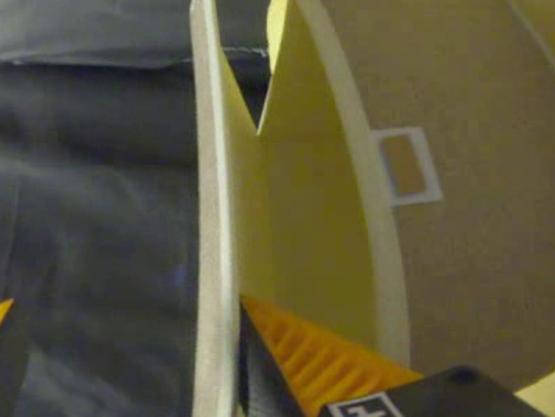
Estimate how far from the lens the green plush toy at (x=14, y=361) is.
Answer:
The camera can't see the green plush toy from here.
At which pixel can you see the grey fabric storage box, and how far away, in centimetres?
Answer:
(x=475, y=191), 18.3 cm
Please determine how far apart the point at (x=11, y=189) and the point at (x=107, y=82) are.
Answer:
Approx. 40.3 cm.
